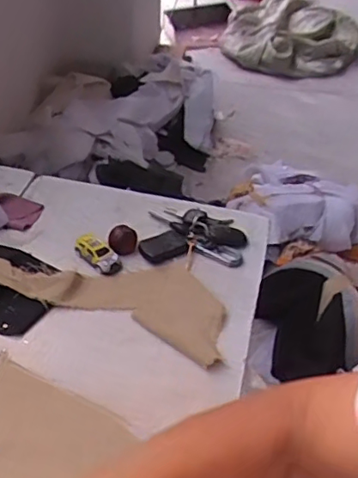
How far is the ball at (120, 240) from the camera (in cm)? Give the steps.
Endpoints: (122, 224), (122, 256)
True size ≈ 3.9 cm
Size in pixels = 256 - 224 = 32 px
Focal length ≈ 550 px
Depth = focal length · true size / size in pixels = 550 · 3.9 / 32 = 67.0 cm
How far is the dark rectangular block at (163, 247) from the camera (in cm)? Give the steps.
Endpoints: (141, 255), (187, 238)
True size ≈ 5.9 cm
Size in pixels = √((187 - 141)² + (255 - 238)²) = 49 px
Depth = focal length · true size / size in pixels = 550 · 5.9 / 49 = 66.2 cm
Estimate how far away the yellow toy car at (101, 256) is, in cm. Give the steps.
Endpoints: (77, 237), (119, 271)
True size ≈ 6.4 cm
Size in pixels = √((119 - 77)² + (271 - 237)²) = 54 px
Depth = focal length · true size / size in pixels = 550 · 6.4 / 54 = 65.2 cm
